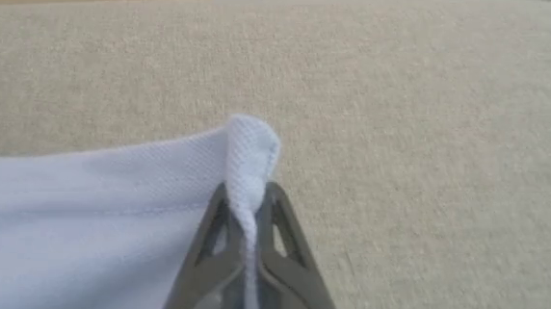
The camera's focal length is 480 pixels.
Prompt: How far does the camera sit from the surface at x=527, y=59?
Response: It's 9.7 inches away.

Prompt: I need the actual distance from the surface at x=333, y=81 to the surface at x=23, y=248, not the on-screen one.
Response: Best guess: 5.6 inches.

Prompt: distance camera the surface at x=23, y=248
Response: About 5.6 inches from the camera.

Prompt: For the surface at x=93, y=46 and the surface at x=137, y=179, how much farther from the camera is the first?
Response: About 2.5 inches further away.

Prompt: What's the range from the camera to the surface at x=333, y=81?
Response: That's 8.5 inches.

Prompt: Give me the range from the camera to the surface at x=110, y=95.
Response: Estimated at 7.7 inches.

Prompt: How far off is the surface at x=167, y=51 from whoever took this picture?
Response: Somewhere near 8.7 inches.

